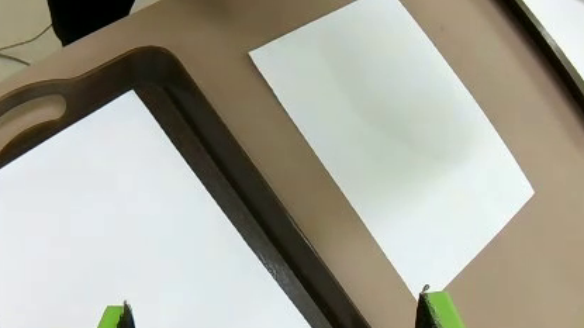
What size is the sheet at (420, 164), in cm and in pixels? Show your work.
Physical size ≈ 29.4 cm
Edges: (320, 18), (479, 249)
Size in pixels = √((479 − 320)² + (249 − 18)²) = 280 px
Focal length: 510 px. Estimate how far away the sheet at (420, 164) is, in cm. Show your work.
Depth = focal length × physical size / size in pixels = 510 × 29.4 / 280 = 53.5 cm
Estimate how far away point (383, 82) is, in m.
0.518
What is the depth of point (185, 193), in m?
0.422
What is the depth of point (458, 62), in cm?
55.7
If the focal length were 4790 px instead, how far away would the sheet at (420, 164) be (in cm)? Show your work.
Depth = focal length × physical size / size in pixels = 4790 × 29.4 / 280 = 502.9 cm
